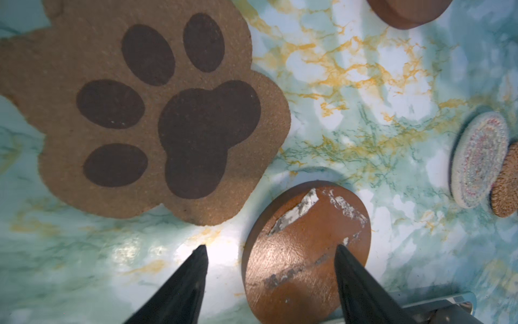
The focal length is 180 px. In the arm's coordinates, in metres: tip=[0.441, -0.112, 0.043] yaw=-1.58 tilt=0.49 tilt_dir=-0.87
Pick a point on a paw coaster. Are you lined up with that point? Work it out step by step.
Paw coaster: pixel (135, 84)
Going straight down, the gripper lands at: (253, 228)
Gap right in the picture ≈ -0.056 m
Gap up in the picture ≈ 0.080 m
Picture right, in the arm's axes = (cos(yaw), sin(yaw)) = (cos(-1.58), sin(-1.58)) = (-0.009, -1.000)
Picture up, in the arm's axes = (-sin(yaw), cos(yaw)) = (1.000, -0.009)
Move = gap right × picture right + gap up × picture up = -0.056 × (-0.009, -1.000) + 0.080 × (1.000, -0.009) = (0.081, 0.055) m
New position = tip + move = (0.441, -0.112) + (0.081, 0.055) = (0.522, -0.057) m
Length of the move = √(0.081² + 0.055²) = 0.098 m
Lined up (within 0.02 m)? 0.098 ≥ 0.02, so no
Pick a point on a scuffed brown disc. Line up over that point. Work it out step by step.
Scuffed brown disc: pixel (288, 267)
Going straight down, the gripper lands at: (253, 228)
Gap right in the picture ≈ 0.023 m
Gap up in the picture ≈ -0.030 m
Picture right, in the arm's axes = (cos(yaw), sin(yaw)) = (cos(-1.58), sin(-1.58)) = (-0.009, -1.000)
Picture up, in the arm's axes = (-sin(yaw), cos(yaw)) = (1.000, -0.009)
Move = gap right × picture right + gap up × picture up = 0.023 × (-0.009, -1.000) + (-0.030) × (1.000, -0.009) = (-0.030, -0.023) m
New position = tip + move = (0.441, -0.112) + (-0.030, -0.023) = (0.411, -0.135) m
Length of the move = √((-0.030)² + (-0.023)²) = 0.038 m
Lined up before the move (within 0.02 m)? 0.038 ≥ 0.02, so no
